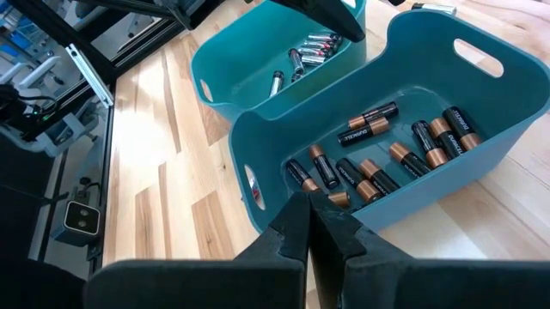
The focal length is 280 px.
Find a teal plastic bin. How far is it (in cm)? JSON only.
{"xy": [418, 75], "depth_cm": 27.1}
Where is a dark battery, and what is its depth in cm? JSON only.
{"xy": [413, 163], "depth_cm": 23.3}
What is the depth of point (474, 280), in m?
0.034
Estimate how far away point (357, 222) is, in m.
0.078
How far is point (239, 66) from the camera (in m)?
0.408
